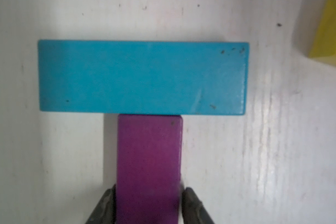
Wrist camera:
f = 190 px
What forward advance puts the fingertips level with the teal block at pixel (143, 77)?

1.0 cm

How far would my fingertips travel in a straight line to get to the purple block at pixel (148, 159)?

2.5 cm

